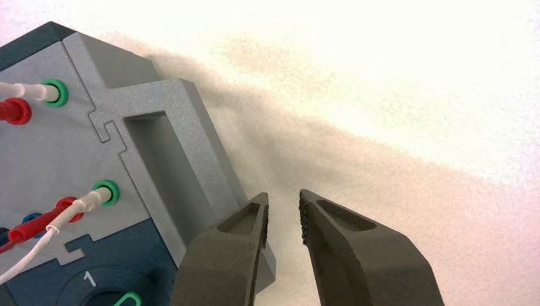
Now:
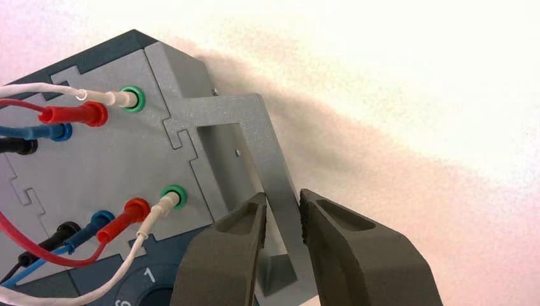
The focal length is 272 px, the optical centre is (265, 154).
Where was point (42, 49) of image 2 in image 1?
hidden
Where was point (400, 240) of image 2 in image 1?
on the gripper
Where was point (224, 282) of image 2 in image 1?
on the gripper
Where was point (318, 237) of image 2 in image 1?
on the gripper
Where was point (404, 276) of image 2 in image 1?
on the gripper
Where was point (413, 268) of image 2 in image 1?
on the gripper
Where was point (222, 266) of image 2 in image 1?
on the gripper
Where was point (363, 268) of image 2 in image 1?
on the gripper
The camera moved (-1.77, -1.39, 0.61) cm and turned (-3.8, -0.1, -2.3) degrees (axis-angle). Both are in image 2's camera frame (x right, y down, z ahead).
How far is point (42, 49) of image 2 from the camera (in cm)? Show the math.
Same point in image 1: hidden, so can't triangulate
Estimated depth ≈ 20.2 cm
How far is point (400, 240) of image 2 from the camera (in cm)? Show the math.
Same point in image 1: it moves with the camera, so can't triangulate
Estimated depth ≈ 8.1 cm
